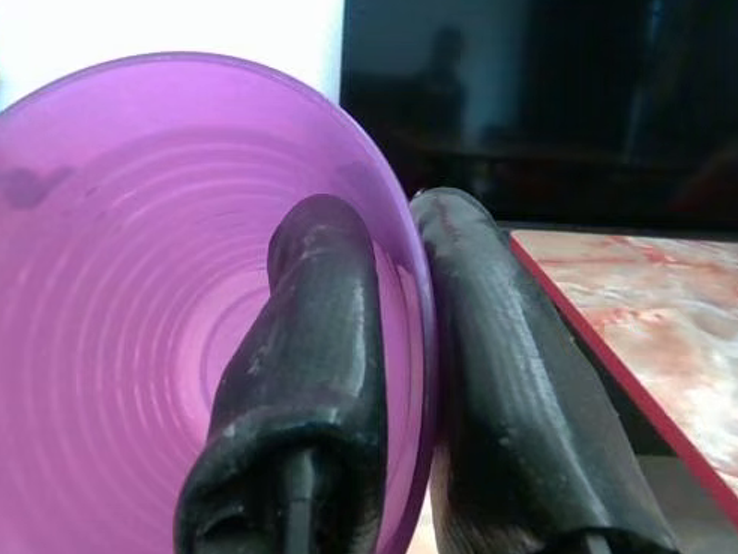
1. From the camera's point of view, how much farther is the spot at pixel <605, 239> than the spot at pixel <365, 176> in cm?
79.2 centimetres
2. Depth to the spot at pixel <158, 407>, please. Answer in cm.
13.6 centimetres
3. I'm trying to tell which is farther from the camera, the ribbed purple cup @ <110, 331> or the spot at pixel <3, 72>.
The spot at pixel <3, 72>
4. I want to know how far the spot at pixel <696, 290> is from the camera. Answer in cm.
69.6 centimetres
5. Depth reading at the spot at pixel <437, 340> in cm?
6.8 centimetres
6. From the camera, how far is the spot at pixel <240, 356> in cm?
6.3 centimetres
